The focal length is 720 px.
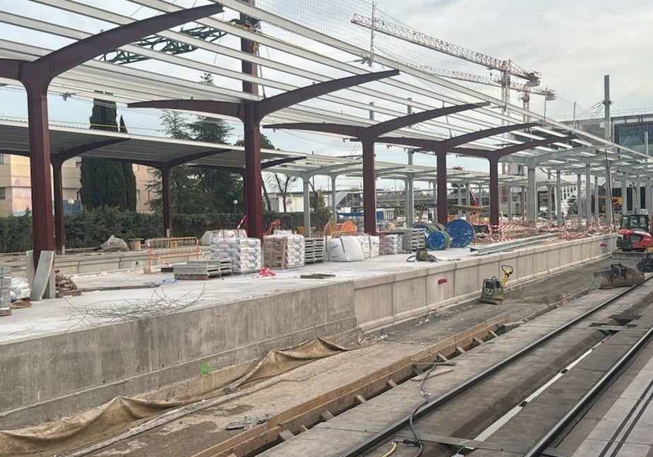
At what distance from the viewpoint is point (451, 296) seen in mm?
22045

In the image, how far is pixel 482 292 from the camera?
2247 cm

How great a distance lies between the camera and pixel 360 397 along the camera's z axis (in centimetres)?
1094

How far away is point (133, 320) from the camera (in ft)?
36.3

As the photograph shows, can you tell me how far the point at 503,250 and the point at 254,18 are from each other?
55.6 feet

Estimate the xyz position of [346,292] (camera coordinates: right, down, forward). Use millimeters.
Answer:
(475, 1477, 16587)

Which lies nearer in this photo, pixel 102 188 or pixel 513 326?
pixel 513 326

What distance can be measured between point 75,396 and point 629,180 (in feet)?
257

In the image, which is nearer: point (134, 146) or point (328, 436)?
point (328, 436)

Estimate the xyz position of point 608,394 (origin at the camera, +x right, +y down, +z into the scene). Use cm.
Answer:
(417, 246, 1042)

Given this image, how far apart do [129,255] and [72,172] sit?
141 ft

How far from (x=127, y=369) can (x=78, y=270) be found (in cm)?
1784

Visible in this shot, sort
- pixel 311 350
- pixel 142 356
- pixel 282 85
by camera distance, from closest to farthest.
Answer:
pixel 142 356, pixel 311 350, pixel 282 85

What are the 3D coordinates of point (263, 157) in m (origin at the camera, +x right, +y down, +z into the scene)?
(-3.33, -3.76, 38.17)

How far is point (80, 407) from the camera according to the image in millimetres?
10076

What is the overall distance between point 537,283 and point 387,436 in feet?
68.7

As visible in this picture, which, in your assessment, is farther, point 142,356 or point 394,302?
point 394,302

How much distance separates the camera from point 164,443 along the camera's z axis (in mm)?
9562

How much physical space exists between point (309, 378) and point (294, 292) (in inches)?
93.2

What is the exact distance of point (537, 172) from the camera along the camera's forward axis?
72.0 metres

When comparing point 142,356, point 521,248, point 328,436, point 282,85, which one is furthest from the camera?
point 521,248

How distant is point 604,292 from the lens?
2351 cm

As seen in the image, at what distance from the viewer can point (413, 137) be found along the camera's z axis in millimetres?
33987
